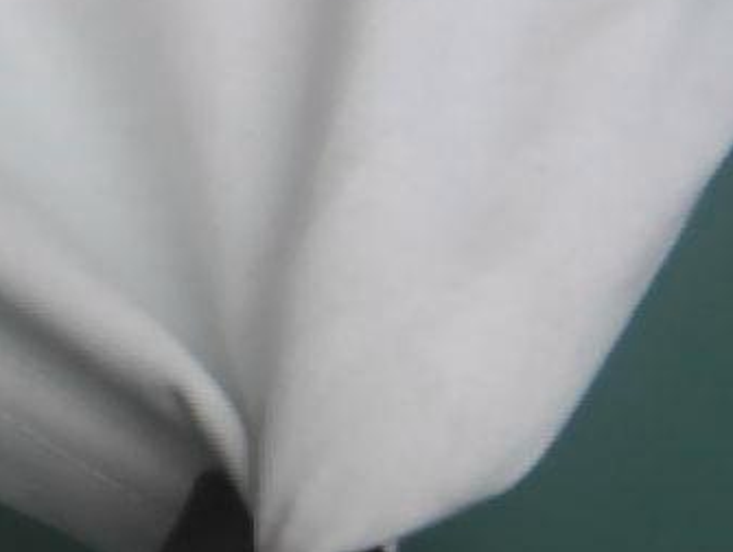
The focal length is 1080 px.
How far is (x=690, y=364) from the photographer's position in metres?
0.27

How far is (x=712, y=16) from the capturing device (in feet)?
0.91

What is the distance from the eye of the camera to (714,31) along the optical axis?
27.7 cm

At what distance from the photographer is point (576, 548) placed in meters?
0.26

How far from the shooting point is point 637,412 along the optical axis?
263 mm

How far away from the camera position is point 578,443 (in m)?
0.26

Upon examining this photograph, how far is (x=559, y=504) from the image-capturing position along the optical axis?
0.846ft

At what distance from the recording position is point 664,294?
0.27 m
